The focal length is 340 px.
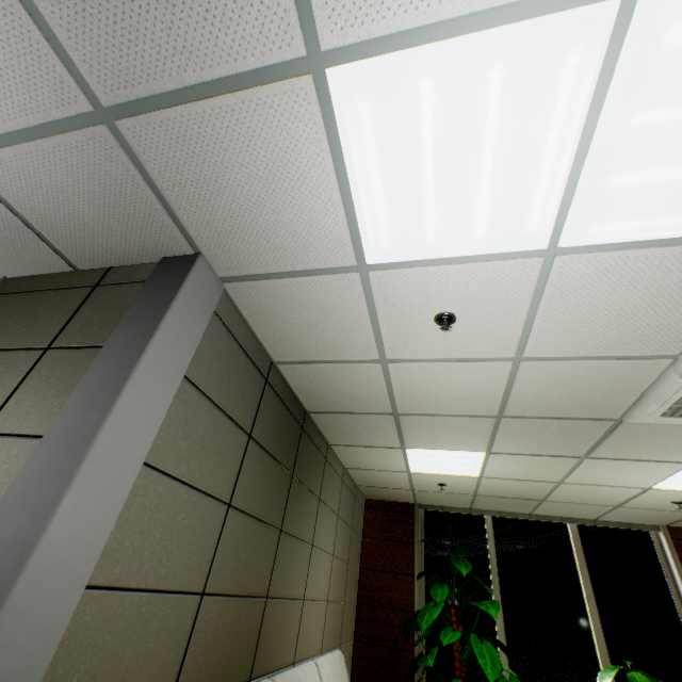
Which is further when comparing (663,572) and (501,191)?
(663,572)

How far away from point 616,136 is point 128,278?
2.61 metres

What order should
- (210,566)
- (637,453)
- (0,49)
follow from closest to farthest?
(0,49) < (210,566) < (637,453)

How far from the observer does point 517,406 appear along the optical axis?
3117 mm

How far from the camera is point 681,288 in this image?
1855mm

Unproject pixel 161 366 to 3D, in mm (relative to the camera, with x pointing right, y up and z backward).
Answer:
(-930, -130, -1767)

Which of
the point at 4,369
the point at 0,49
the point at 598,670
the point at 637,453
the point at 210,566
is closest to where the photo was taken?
the point at 0,49

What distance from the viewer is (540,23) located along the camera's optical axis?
1.11 m

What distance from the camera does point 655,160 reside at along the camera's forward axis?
1380mm

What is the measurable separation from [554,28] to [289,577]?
4.12 m

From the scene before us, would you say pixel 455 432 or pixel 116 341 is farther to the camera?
pixel 455 432

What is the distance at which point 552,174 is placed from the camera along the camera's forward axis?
58.0 inches

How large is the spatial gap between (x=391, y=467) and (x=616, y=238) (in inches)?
164

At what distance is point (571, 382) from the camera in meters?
2.70

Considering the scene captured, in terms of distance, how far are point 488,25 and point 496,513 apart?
277 inches

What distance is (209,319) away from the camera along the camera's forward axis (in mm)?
2160

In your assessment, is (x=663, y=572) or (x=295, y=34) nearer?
(x=295, y=34)

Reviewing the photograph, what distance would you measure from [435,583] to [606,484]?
9.18ft

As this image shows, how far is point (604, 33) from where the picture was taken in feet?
3.63

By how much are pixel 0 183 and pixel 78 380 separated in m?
1.23

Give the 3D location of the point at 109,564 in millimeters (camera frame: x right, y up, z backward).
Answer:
(-1010, -973, -1486)

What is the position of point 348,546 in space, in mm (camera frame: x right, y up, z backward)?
(130, -3325, -5527)

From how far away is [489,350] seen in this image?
8.22 ft
